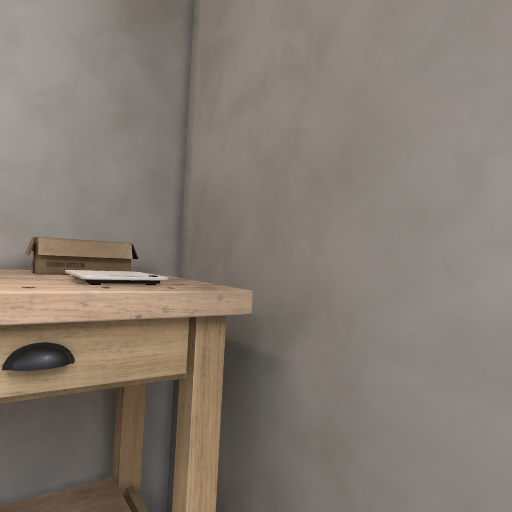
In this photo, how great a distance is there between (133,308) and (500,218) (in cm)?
57.1

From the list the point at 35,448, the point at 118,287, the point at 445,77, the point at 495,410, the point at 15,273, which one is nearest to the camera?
the point at 495,410

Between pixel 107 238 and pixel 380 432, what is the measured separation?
3.163 feet

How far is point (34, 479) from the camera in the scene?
1.133 m

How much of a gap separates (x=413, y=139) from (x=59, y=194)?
992mm

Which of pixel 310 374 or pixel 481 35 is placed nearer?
pixel 481 35

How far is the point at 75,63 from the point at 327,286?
1.022m

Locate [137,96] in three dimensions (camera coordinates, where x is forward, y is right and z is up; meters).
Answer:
(1.275, -0.390, 0.526)

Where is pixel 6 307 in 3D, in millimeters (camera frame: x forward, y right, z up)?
(560, -361, -75)

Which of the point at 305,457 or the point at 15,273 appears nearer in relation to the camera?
the point at 305,457

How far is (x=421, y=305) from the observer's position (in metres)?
0.597

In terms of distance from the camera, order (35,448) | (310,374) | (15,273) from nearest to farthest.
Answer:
(310,374) < (15,273) < (35,448)

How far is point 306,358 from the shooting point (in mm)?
806

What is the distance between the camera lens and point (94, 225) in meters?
1.209

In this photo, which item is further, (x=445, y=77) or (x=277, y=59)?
(x=277, y=59)

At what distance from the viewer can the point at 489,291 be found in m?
0.517

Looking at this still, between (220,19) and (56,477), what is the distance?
58.57 inches

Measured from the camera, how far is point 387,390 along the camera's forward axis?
2.100 feet

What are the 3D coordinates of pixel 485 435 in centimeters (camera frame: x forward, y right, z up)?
(51.2, 30.4, -23.8)

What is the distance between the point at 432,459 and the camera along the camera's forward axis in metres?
0.571

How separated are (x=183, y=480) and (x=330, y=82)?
86.7 centimetres

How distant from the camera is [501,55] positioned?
1.701 feet

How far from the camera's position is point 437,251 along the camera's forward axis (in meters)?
0.580
